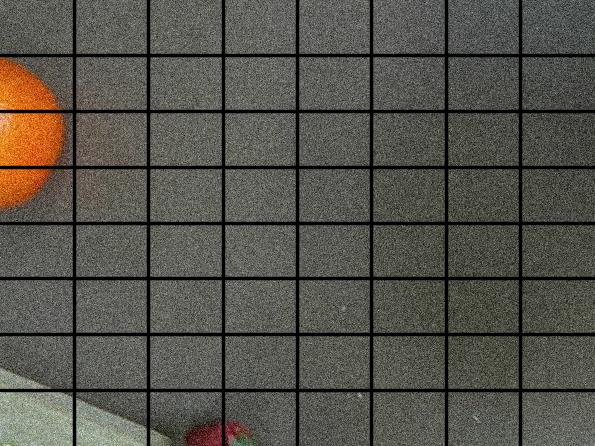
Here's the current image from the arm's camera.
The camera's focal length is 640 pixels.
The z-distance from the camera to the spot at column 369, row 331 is 291 mm.
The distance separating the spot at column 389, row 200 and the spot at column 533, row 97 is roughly 75 mm.
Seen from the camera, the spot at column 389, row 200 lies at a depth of 289 mm.
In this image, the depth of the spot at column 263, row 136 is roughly 303 mm.
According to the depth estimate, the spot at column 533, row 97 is 275 mm from the camera.
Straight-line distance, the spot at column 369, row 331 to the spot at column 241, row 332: 61 mm.
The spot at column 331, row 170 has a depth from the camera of 295 mm.
